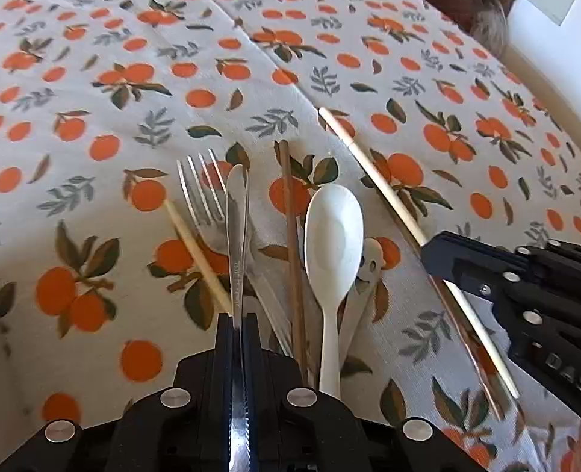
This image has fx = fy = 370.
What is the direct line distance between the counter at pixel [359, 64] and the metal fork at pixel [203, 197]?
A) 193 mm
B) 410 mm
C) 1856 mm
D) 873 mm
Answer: A
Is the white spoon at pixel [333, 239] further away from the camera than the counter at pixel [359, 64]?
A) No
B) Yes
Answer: A
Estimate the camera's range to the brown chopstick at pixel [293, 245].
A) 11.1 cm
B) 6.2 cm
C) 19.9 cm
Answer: C
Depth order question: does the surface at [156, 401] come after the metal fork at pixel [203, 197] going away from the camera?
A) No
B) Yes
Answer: A
